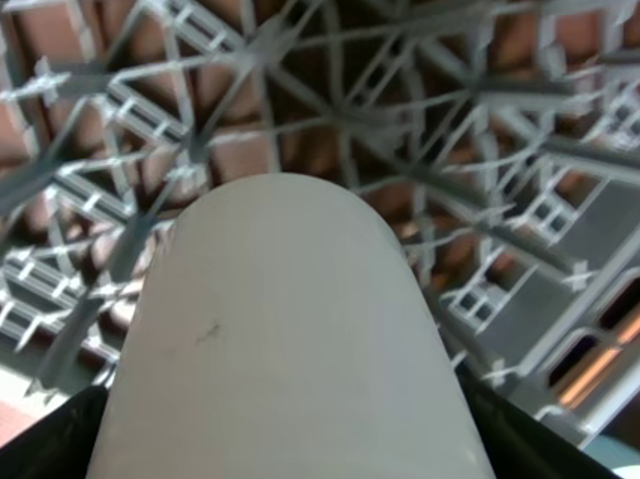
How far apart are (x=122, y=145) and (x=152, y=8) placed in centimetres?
6.5

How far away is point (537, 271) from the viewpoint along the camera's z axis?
0.298 metres

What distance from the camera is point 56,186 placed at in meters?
0.227

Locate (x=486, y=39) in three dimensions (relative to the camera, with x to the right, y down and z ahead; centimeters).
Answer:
(8.3, -10.1, 25.1)

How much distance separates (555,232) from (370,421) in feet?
0.870

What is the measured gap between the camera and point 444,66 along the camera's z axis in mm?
253

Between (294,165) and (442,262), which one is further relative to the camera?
(442,262)

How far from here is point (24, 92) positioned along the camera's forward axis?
210mm

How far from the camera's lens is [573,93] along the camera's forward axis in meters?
0.190

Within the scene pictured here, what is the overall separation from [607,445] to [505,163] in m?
0.226

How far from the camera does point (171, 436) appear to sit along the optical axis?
6.6 cm

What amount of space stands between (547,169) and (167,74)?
210 mm

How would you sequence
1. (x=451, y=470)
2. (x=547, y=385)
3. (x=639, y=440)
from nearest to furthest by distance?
(x=451, y=470), (x=547, y=385), (x=639, y=440)

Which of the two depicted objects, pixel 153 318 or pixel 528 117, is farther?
pixel 528 117

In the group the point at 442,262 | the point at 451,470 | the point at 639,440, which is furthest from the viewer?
the point at 639,440

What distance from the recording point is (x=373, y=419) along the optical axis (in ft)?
0.225

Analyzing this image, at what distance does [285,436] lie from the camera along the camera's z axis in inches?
2.53

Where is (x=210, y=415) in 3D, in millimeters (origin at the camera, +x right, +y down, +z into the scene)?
(-15, 25, 67)

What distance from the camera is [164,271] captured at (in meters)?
0.098

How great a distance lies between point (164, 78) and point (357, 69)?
0.317ft

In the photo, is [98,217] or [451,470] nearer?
[451,470]

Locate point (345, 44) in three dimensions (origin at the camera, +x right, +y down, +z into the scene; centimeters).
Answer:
(1.2, -9.7, 24.4)

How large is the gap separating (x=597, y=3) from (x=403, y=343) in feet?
0.822
